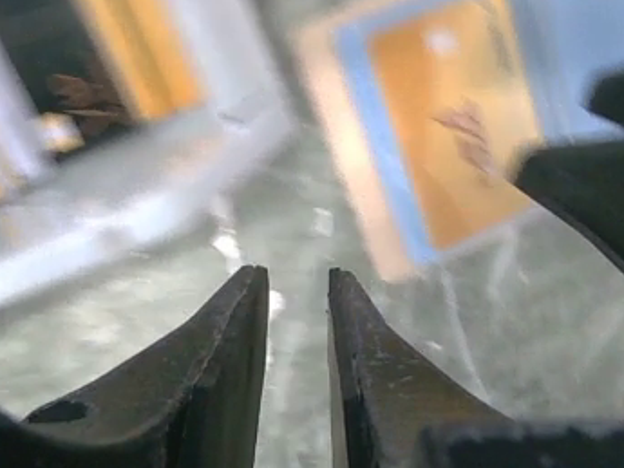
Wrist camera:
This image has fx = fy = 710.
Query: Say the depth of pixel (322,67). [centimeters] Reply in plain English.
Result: Relative to the camera, pixel (322,67) sits at a depth of 24.7 centimeters.
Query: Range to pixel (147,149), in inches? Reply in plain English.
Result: Pixel (147,149) sits 9.6 inches from the camera.
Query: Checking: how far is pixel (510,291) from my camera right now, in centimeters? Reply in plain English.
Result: From the viewpoint of this photo, pixel (510,291) is 29.3 centimeters away.
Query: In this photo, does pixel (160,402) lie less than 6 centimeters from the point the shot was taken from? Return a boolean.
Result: False
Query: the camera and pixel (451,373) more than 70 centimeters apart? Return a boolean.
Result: False
